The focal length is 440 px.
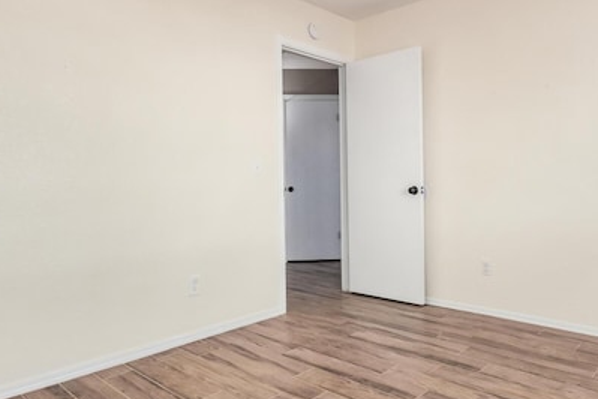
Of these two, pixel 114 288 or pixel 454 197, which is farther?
pixel 454 197

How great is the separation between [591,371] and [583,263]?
78 centimetres

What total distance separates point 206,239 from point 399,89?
1947mm

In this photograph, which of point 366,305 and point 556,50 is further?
point 366,305

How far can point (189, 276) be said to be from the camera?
121 inches

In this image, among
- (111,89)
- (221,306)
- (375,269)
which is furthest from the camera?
(375,269)

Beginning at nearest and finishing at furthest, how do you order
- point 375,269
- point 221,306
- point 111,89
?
point 111,89 → point 221,306 → point 375,269

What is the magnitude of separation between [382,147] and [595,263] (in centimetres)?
185

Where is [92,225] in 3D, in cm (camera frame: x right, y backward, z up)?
(-111, -265, -14)

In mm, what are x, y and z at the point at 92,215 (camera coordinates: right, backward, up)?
(-1113, -2647, -78)

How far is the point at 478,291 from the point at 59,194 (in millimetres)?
2834

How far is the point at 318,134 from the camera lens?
574cm

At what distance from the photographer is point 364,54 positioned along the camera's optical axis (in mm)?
4040

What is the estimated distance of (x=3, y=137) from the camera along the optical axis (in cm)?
237

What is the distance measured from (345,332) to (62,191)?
1898 mm

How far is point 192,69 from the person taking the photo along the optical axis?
302 cm

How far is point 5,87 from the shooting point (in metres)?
2.37

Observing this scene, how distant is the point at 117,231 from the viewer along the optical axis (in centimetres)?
274

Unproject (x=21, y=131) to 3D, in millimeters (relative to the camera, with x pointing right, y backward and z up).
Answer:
(-1352, -2418, 348)

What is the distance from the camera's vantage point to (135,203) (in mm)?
2805

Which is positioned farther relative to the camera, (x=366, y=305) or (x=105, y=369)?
(x=366, y=305)

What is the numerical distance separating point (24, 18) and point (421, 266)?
119 inches

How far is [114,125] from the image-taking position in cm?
270
